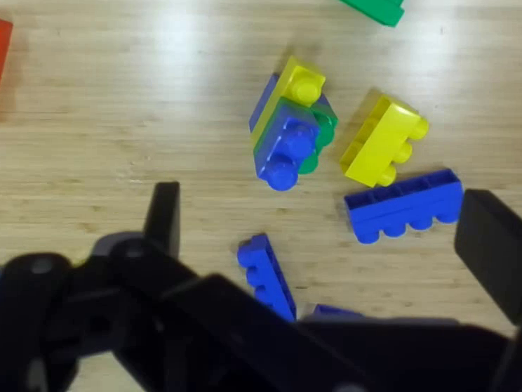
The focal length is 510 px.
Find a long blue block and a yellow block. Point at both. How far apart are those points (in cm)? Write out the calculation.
Long blue block: at (400, 204), depth ~ 57.8 cm
Yellow block: at (394, 123), depth ~ 54.0 cm
Offset in the image plane ~ 9.1 cm
Depth offset = 57.8 - 54.0 = 3.8 cm
Distance = sqrt(offset in the image plane**2 + depth offset**2) = sqrt(9.1**2 + 3.8**2) = 9.9 cm
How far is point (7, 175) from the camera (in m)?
0.60
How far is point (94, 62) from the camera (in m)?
0.54
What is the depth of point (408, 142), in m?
0.59
